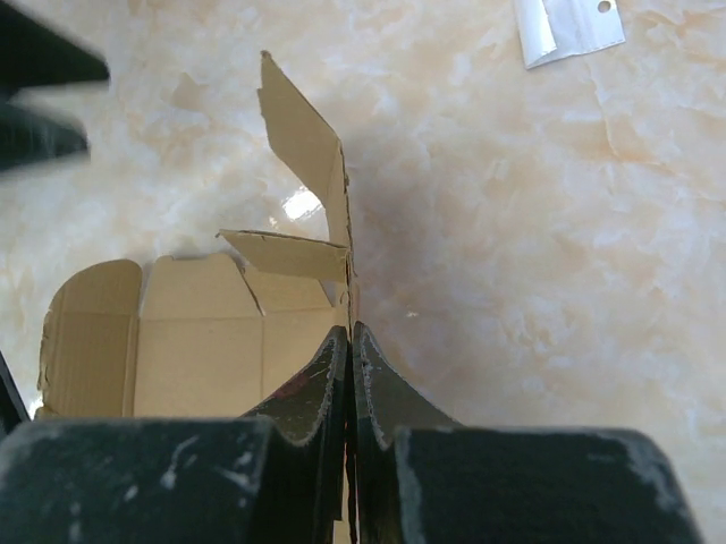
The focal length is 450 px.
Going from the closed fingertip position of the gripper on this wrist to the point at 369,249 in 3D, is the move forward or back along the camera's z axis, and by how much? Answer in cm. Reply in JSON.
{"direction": "forward", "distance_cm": 15.5}

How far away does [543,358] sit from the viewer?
10.68 inches

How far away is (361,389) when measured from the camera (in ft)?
0.306

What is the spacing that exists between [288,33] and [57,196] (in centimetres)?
23.2

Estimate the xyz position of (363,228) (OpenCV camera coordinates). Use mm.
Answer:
(0, -33, 308)

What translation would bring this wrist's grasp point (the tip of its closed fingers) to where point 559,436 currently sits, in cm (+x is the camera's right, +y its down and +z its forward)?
(1.9, -0.8, -11.5)

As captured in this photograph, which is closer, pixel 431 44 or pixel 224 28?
pixel 431 44

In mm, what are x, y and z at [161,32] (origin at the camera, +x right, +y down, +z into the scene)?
(-170, -205, 370)

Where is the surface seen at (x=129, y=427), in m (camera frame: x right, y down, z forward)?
(-0.018, 0.012, 0.034)

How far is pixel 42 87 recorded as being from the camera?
22.0 centimetres

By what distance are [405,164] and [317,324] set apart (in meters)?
0.126

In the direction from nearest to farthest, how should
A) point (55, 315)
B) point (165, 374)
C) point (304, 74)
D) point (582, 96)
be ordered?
point (55, 315), point (582, 96), point (165, 374), point (304, 74)

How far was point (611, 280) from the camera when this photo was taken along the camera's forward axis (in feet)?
0.888

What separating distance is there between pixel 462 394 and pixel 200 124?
28.0 cm

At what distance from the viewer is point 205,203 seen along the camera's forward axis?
13.20 inches

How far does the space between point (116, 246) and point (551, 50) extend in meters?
0.344

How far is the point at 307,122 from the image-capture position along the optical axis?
210 millimetres

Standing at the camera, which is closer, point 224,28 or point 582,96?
point 582,96

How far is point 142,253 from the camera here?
33.9 centimetres

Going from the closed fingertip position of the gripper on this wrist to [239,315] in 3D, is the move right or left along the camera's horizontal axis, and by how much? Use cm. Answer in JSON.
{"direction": "left", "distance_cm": 8.3}

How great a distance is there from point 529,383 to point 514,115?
0.581 ft

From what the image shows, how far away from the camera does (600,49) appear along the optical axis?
29.4cm

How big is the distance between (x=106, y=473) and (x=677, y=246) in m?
0.316

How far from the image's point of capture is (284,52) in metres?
0.343

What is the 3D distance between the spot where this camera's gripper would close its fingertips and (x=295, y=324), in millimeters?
161

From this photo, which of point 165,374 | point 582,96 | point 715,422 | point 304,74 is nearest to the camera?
point 715,422

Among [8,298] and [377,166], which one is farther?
[8,298]
